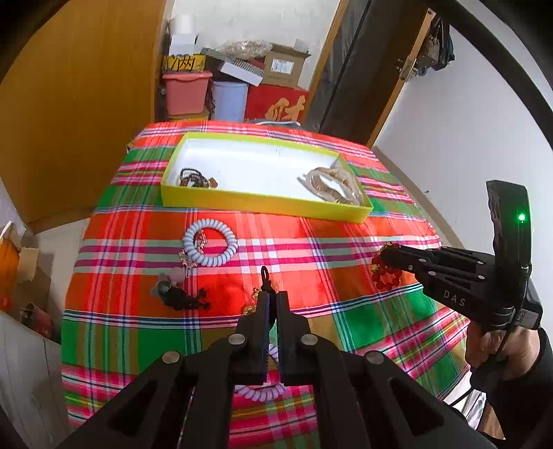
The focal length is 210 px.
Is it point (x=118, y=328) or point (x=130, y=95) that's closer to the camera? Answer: Point (x=118, y=328).
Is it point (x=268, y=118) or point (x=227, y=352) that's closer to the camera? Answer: Point (x=227, y=352).
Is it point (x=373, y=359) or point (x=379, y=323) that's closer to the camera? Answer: Point (x=373, y=359).
